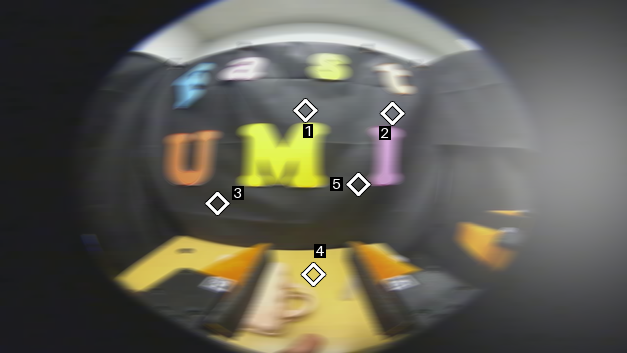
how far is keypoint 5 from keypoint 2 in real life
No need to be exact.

approx. 44 cm

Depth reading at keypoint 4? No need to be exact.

approx. 48 cm

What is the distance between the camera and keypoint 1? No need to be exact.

approx. 60 cm

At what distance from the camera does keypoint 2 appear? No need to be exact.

approx. 63 cm

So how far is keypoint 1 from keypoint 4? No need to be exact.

approx. 75 cm

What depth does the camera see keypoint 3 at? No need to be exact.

approx. 58 cm

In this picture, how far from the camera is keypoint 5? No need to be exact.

approx. 63 cm

